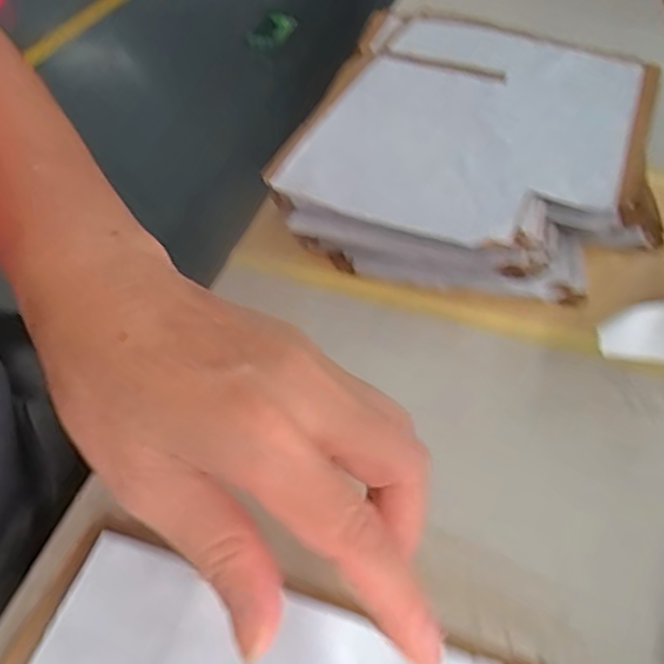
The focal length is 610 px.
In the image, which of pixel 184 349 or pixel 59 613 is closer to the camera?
pixel 184 349

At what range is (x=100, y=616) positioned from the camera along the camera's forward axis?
24.2cm

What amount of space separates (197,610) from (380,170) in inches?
9.32

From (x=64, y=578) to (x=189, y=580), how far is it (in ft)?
0.17

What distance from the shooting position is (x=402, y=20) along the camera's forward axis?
472 mm

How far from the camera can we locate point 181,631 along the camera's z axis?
238 millimetres

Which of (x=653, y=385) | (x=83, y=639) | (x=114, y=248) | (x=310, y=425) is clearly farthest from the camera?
(x=653, y=385)

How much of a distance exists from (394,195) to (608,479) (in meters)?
0.18

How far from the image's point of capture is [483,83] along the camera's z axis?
1.316ft

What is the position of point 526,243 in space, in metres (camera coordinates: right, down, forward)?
(0.102, -0.047, 0.310)

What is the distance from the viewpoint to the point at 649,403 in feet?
0.98

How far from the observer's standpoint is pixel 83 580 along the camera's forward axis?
24.9cm

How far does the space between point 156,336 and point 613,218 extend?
10.04 inches

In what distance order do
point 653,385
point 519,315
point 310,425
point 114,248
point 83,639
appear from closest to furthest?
1. point 310,425
2. point 114,248
3. point 83,639
4. point 653,385
5. point 519,315

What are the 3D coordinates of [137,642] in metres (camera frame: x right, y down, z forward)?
(-0.071, 0.114, 0.237)

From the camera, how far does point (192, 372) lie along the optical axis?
18.1 cm

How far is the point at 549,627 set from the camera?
0.783ft

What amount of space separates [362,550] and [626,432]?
18.1 cm

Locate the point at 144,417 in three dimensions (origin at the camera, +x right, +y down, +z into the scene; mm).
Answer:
(-54, 24, 182)

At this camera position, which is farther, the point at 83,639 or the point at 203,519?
the point at 83,639

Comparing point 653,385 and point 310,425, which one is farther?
point 653,385

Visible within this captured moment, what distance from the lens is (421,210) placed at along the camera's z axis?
32.8cm

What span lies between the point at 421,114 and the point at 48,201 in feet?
0.76
